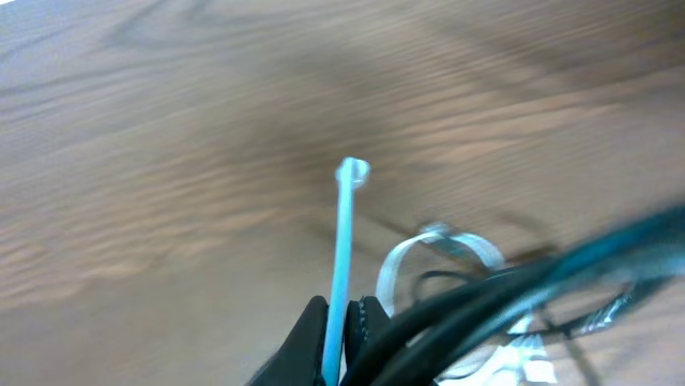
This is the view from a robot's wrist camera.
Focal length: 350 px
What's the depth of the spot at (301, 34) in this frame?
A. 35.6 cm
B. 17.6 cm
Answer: A. 35.6 cm
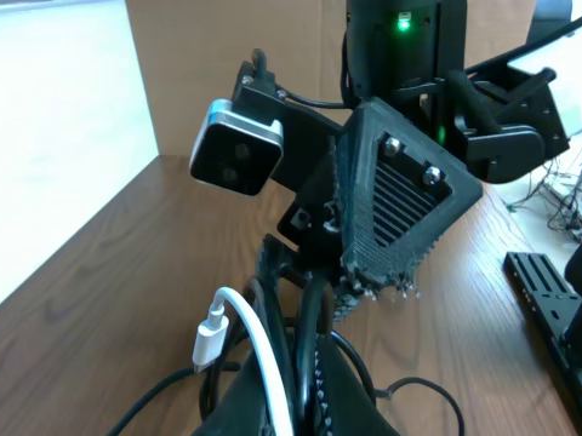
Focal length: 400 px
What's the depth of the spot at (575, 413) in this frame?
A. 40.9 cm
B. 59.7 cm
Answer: A. 40.9 cm
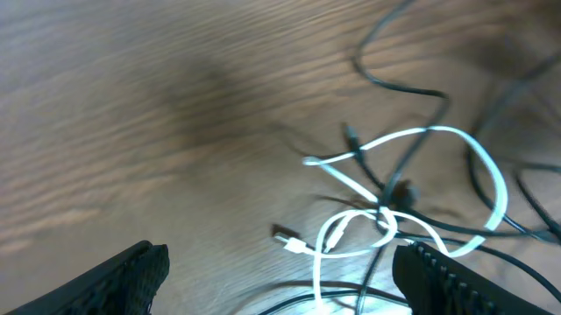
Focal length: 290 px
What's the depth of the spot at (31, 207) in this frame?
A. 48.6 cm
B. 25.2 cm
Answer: B. 25.2 cm
